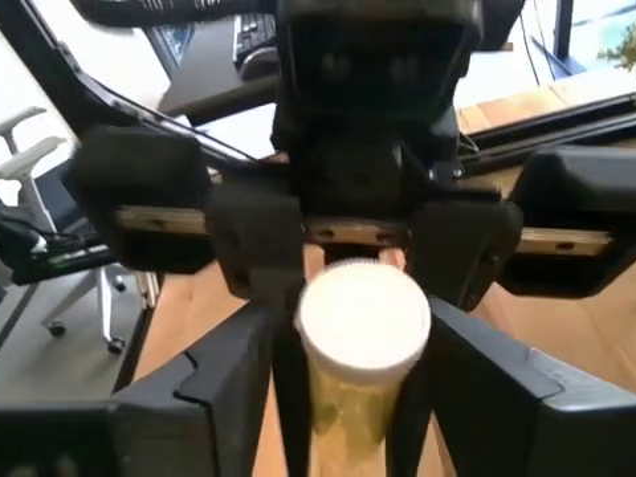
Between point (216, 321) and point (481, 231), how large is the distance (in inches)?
16.52

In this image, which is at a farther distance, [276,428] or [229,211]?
[276,428]

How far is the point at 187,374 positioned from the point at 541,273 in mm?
136

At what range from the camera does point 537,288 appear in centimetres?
15.7

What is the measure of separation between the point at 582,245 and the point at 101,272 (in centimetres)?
190.0

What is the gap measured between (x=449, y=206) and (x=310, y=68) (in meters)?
0.059

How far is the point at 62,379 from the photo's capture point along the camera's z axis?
1.600 meters

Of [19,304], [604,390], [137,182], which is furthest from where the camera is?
[19,304]

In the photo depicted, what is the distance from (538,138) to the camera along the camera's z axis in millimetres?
563

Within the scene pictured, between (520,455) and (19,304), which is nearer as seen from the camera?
(520,455)

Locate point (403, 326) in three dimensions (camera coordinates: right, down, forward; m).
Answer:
(0.017, 0.017, 0.085)

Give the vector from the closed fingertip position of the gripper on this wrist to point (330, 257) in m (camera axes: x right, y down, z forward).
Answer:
(-0.004, -0.011, 0.045)

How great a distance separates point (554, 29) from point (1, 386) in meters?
3.108

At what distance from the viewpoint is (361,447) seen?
110 millimetres

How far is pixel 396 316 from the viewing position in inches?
3.40

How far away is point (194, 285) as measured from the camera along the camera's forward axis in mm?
559

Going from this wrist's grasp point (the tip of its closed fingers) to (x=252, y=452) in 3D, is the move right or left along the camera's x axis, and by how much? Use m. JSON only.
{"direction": "left", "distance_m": 0.021}

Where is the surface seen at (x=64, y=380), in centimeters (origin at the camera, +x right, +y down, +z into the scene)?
(-96.1, 53.9, 159.2)

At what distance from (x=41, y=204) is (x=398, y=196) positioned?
1446 mm

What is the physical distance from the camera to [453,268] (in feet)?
0.439

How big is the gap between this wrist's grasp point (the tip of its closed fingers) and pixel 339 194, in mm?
44

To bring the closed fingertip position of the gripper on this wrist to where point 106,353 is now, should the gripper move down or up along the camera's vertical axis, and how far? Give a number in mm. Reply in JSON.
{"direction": "down", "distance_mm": 425}

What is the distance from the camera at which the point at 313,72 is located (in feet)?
0.421

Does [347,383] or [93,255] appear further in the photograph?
[93,255]

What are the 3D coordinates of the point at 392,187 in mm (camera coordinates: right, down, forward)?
(23, -16, 135)

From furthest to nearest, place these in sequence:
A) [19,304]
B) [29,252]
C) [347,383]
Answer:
[19,304], [29,252], [347,383]

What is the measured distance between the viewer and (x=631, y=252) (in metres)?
0.147
